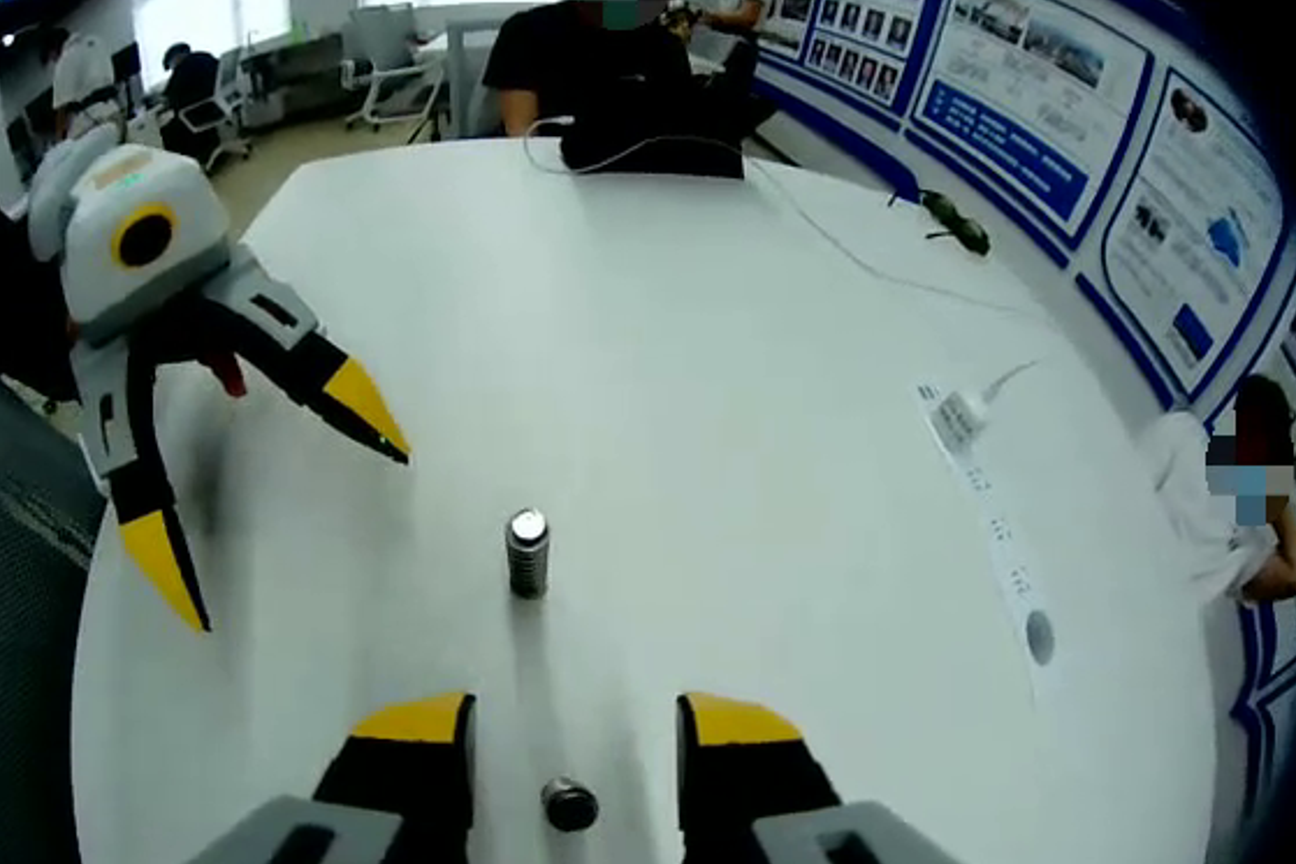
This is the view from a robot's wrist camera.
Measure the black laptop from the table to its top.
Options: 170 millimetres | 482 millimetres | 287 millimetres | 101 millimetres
101 millimetres
